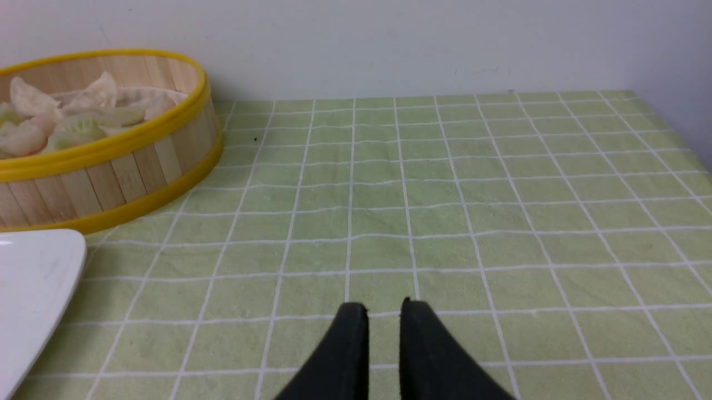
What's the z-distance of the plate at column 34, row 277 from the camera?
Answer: 14 inches
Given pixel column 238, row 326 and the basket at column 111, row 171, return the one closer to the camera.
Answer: pixel column 238, row 326
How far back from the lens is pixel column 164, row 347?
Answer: 12 inches
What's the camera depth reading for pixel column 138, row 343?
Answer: 12 inches
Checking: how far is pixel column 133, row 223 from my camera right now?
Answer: 16 inches
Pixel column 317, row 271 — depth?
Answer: 14 inches
